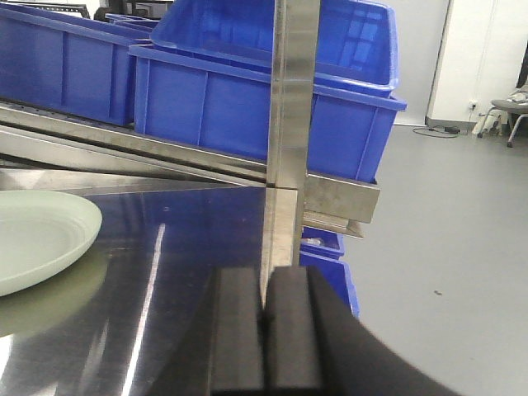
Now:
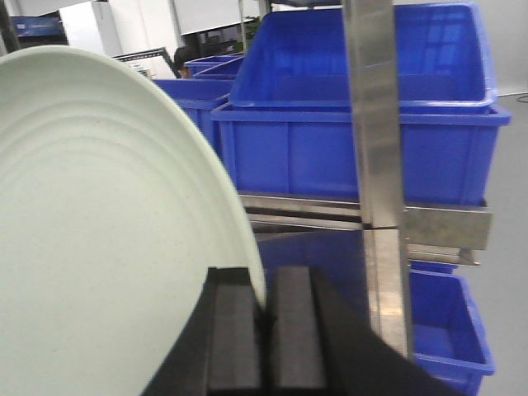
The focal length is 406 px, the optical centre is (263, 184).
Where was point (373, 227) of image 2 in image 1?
[276, 186]
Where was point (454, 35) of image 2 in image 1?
[371, 34]
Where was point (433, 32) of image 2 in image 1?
[353, 27]
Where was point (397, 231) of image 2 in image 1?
[297, 192]
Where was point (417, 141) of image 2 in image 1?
[326, 114]
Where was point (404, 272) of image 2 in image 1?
[297, 226]
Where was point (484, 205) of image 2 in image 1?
[374, 182]
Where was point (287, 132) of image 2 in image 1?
[206, 82]
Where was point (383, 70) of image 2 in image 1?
[307, 33]
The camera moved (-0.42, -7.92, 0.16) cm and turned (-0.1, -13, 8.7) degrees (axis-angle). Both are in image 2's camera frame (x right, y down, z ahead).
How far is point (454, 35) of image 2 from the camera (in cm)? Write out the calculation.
Same point in image 1: (371, 34)
Lens distortion: small
Corrected for the turn = (371, 34) rotated by (0.1, 13, -8.7) degrees = (450, -3)
Parallax in y = -3 - 35 = -38 px
Pixels from centre = -3 - 184 = -187 px
Depth = (focal length · move down - pixels from centre · move ahead) / parallax = (406 · (-7.92) - (-187) · 0.16) / (-38) = (-3215.52 - (-29.92)) / (-38) = -3185.6 / (-38) = 83.8 cm
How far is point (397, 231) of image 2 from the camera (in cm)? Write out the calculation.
Same point in image 1: (297, 192)
Lens distortion: small
Corrected for the turn = (297, 192) rotated by (0.1, 13, -8.7) degrees = (394, 179)
Parallax in y = 179 - 231 = -52 px
Pixels from centre = 179 - 184 = -5 px
Depth = (focal length · move down - pixels from centre · move ahead) / parallax = (406 · (-7.92) - (-5) · 0.16) / (-52) = (-3215.52 - (-0.8)) / (-52) = -3214.72 / (-52) = 61.8 cm
